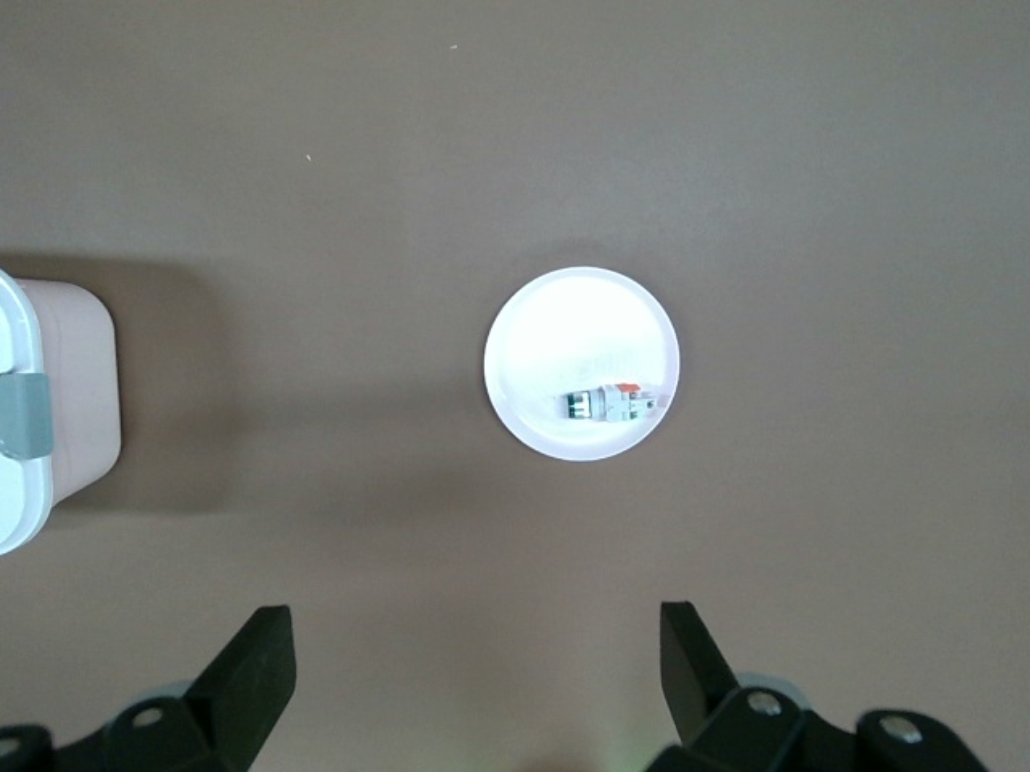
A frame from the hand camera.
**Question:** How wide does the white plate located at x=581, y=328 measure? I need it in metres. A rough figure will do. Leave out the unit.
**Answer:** 0.18

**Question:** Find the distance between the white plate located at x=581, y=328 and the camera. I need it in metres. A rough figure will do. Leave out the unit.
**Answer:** 0.60

